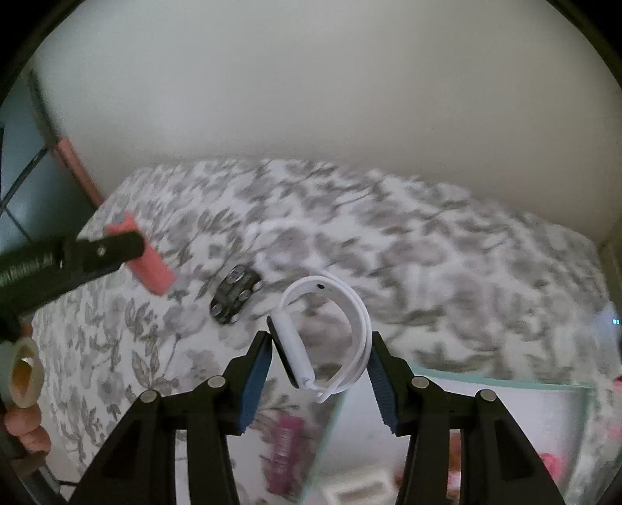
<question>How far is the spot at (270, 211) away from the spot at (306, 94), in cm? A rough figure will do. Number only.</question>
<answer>22</answer>
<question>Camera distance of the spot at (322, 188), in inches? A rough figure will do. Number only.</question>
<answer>14</answer>
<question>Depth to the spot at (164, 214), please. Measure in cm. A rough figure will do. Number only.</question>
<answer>39</answer>
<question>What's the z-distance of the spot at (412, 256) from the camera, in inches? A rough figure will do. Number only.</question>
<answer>10</answer>
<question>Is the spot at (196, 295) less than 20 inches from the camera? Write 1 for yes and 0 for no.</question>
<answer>1</answer>
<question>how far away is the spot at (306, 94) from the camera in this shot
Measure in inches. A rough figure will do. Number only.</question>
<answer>13</answer>
